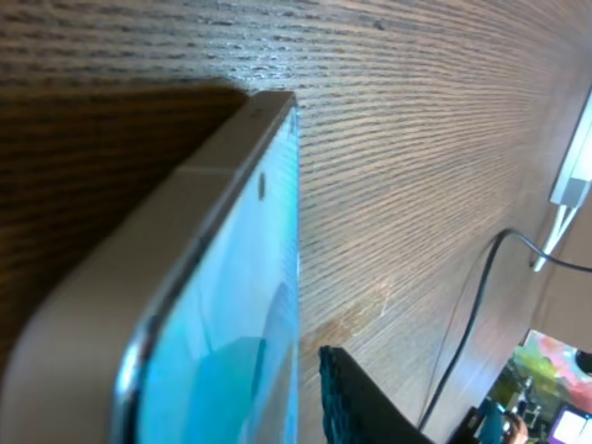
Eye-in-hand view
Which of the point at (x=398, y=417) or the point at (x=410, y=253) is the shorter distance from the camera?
In the depth comparison of the point at (x=398, y=417) and the point at (x=410, y=253), the closer one is the point at (x=398, y=417).

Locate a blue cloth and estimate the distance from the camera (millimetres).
I don't see any blue cloth in this image.

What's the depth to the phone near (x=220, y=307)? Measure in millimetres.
The estimated depth of the phone near (x=220, y=307) from the camera is 59 mm.

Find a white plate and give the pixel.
This photo doesn't show any white plate.

